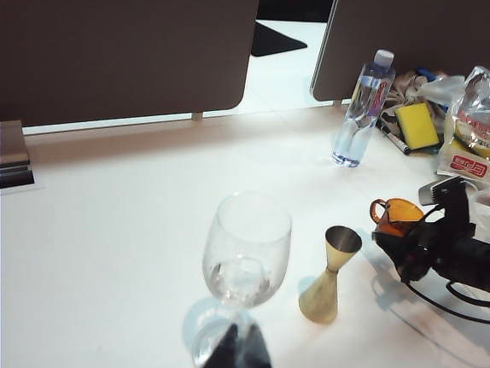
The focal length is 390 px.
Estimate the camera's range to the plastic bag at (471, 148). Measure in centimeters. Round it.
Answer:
Around 84 cm.
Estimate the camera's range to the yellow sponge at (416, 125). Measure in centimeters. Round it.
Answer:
Around 91 cm.
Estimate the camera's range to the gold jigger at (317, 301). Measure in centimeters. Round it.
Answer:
Around 48 cm.
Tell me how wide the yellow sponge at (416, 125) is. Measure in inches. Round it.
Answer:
It measures about 3 in.
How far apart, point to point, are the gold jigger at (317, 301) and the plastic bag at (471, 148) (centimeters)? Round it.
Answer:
The distance is about 56 cm.
